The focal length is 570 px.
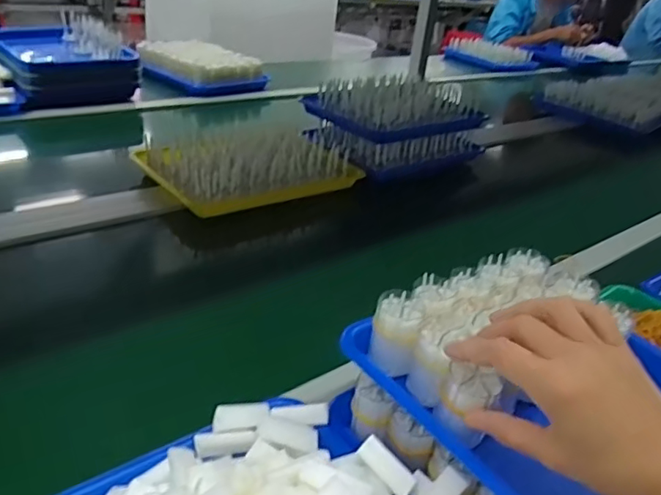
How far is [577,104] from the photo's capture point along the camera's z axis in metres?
1.561

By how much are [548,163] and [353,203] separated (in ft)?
3.675

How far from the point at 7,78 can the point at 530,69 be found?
171.5cm

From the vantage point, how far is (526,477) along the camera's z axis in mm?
374

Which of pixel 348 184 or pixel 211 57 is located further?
pixel 211 57

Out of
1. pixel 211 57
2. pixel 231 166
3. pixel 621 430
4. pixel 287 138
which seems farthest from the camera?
pixel 211 57

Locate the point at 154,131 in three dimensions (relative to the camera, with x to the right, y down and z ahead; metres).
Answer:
(-0.412, -0.273, 1.343)

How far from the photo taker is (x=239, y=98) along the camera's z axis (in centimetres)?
140.0

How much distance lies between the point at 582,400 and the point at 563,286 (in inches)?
8.49

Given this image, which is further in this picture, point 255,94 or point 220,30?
point 220,30

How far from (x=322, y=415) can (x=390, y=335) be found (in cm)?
9.2

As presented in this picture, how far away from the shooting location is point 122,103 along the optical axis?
125.4 cm

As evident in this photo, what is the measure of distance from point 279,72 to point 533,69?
1.095m

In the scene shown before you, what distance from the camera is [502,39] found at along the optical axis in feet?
7.735

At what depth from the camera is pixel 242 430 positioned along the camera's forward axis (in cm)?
44.9

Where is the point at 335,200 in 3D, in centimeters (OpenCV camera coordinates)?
(0.9, -8.1, 98.0)

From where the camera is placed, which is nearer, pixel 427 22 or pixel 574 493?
pixel 574 493

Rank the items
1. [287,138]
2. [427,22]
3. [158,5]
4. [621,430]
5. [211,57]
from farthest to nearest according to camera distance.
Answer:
1. [158,5]
2. [427,22]
3. [211,57]
4. [287,138]
5. [621,430]

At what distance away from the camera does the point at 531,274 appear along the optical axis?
1.689 ft

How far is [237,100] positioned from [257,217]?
598mm

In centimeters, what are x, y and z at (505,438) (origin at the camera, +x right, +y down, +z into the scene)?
(11.0, 12.1, 36.0)

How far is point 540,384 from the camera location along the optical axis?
1.067ft

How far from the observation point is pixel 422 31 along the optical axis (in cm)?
162.3
